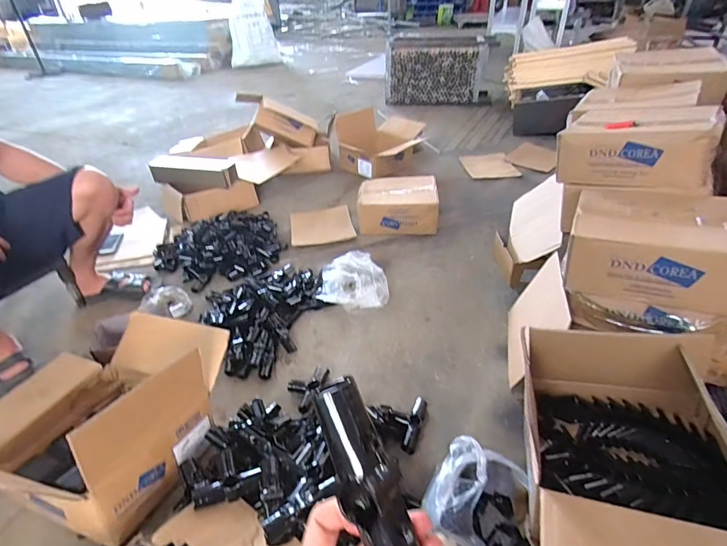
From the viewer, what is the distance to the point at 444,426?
0.951 metres

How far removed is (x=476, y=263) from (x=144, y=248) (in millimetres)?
1374

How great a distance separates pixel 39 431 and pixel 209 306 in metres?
0.559

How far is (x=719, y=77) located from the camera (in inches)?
59.16

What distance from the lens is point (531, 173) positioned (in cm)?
228.1

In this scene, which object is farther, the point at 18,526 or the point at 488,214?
the point at 488,214

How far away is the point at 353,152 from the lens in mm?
2273

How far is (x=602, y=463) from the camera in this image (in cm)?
71.5

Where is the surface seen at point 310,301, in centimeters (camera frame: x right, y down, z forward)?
(-17.7, 9.4, 133.3)

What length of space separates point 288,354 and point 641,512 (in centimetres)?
85.6

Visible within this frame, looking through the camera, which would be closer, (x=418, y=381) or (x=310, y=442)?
(x=310, y=442)

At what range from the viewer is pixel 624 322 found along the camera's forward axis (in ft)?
2.953

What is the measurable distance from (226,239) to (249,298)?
395mm

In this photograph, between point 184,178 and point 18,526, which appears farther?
point 184,178

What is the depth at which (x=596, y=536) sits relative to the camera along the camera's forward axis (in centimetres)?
58.2

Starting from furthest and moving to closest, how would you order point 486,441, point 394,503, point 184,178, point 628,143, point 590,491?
point 184,178, point 628,143, point 486,441, point 590,491, point 394,503

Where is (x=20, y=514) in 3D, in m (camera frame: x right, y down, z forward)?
(-0.707, 0.497, 0.828)

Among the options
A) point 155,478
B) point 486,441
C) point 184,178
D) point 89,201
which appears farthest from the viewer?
point 184,178

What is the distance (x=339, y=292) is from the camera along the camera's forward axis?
52.20 inches

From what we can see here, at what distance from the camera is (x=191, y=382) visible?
2.746 feet

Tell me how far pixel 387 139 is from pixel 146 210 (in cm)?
135.1

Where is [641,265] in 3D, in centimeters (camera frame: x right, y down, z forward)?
(56.9, -1.6, 82.2)

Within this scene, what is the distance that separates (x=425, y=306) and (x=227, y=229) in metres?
0.852
